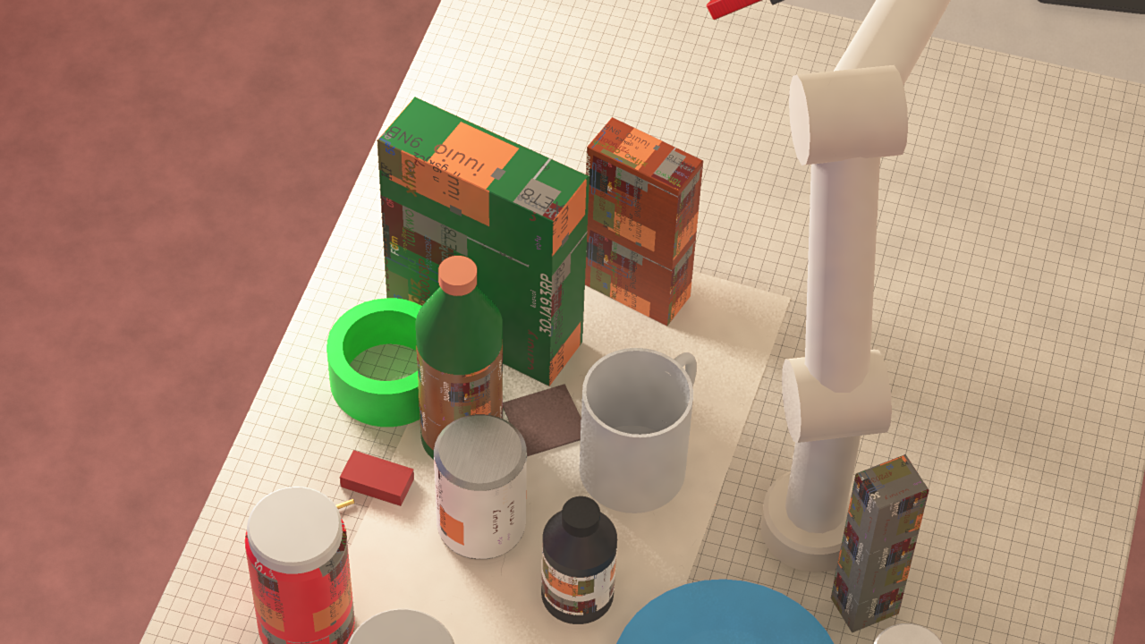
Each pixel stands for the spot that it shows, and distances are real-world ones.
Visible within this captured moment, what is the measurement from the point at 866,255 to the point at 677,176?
0.917ft

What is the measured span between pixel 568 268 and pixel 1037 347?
0.439m

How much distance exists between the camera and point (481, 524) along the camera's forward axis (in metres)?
1.959

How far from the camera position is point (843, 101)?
1.709 metres

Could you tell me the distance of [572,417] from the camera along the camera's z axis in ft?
6.866

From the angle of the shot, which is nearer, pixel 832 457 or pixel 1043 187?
pixel 832 457

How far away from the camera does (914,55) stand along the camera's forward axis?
1.797 meters

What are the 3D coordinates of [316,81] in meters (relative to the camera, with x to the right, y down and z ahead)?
(-0.370, -0.347, 3.517)

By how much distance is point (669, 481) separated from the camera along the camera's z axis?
201.8 centimetres

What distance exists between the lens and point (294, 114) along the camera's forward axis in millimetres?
3477

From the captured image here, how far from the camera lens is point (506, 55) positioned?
2.358 m

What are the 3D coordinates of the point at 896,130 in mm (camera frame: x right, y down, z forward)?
(228, -135, 1715)

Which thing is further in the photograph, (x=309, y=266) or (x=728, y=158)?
(x=309, y=266)

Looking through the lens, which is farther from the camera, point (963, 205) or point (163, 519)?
point (163, 519)

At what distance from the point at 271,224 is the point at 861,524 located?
1.636 meters

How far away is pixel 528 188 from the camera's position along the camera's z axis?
77.17 inches

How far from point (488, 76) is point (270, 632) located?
2.178 ft
